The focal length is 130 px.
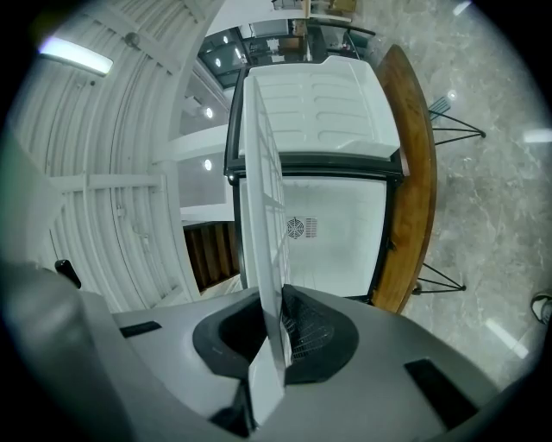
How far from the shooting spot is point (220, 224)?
7.853ft

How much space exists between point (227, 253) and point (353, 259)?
2521 millimetres

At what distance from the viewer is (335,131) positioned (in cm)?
26.0

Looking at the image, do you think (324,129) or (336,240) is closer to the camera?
(324,129)

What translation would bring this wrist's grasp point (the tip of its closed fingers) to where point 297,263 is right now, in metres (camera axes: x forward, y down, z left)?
(0.457, 0.136, -0.095)

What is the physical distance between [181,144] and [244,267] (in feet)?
5.561

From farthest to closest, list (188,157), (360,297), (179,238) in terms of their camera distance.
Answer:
1. (179,238)
2. (188,157)
3. (360,297)

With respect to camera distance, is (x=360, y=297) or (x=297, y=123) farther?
(x=360, y=297)

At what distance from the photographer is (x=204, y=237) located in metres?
2.163

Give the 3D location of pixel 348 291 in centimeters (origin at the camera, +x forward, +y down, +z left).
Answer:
(39.0, 24.3, -24.2)

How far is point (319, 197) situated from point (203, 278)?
249.4cm

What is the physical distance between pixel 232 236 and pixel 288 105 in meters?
2.643

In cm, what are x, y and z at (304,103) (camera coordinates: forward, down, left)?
(26.4, -30.4, -6.6)

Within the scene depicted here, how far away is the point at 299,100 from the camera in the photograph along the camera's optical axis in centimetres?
26.5

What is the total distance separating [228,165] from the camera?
28.4 centimetres

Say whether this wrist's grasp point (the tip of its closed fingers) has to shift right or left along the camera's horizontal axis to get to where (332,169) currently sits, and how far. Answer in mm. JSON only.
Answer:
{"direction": "right", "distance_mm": 129}

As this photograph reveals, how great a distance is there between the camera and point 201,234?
6.894 feet

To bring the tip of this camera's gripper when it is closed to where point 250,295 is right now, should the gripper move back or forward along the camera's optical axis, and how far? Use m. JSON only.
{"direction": "back", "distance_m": 0.021}

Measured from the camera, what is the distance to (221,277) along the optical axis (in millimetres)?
2495

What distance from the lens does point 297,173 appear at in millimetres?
312

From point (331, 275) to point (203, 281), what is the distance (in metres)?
2.430

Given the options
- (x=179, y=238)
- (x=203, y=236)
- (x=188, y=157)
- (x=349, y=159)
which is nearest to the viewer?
(x=349, y=159)

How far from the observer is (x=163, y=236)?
1.461 m

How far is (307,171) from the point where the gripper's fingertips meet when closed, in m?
0.254

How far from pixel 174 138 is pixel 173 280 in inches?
83.59

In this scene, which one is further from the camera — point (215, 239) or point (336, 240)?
point (215, 239)

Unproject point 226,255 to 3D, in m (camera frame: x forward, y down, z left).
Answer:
(2.510, 0.704, 1.060)
